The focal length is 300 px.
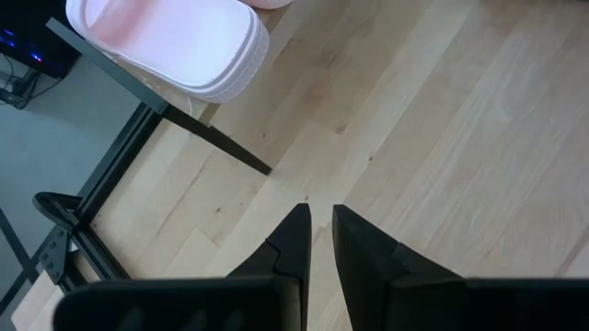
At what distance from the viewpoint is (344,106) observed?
359mm

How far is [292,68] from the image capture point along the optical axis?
39.7 cm

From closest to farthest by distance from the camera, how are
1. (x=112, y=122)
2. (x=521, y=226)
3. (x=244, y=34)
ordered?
(x=244, y=34) → (x=521, y=226) → (x=112, y=122)

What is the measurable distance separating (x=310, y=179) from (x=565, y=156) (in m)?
0.245

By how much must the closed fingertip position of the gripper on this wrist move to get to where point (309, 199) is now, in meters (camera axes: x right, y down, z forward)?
(0.005, 0.017, 0.237)

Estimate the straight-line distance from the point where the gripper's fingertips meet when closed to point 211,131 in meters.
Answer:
0.176

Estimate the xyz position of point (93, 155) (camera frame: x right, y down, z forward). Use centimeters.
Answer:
(-120.5, -7.4, 174.9)

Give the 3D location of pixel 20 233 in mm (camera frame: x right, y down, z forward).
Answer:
(-1675, 393, 1789)

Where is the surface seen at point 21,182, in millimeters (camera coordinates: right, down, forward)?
(-1781, 92, 1908)

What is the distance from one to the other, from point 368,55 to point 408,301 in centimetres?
35.7

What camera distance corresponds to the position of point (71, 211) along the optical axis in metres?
0.447

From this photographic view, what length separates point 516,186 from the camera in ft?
0.913

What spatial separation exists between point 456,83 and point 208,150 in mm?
316

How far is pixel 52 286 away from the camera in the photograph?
448mm

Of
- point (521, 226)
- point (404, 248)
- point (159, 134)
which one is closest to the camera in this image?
point (404, 248)

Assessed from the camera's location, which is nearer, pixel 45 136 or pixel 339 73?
pixel 339 73

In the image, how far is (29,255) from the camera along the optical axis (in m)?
1.718

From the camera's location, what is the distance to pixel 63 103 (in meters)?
1.965

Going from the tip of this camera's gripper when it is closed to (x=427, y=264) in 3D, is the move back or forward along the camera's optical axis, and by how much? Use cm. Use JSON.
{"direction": "back", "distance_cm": 4.4}

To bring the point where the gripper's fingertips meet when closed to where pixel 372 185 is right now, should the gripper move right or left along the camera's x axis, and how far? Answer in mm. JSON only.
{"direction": "right", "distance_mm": 72}

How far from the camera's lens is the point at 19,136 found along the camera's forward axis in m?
2.032

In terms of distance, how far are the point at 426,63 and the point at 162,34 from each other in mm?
274

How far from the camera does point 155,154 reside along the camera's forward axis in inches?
17.51

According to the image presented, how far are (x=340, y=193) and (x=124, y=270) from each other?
0.321m

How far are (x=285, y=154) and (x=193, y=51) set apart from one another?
0.177 m

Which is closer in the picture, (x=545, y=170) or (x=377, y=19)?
(x=545, y=170)

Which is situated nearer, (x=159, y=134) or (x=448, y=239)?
(x=448, y=239)
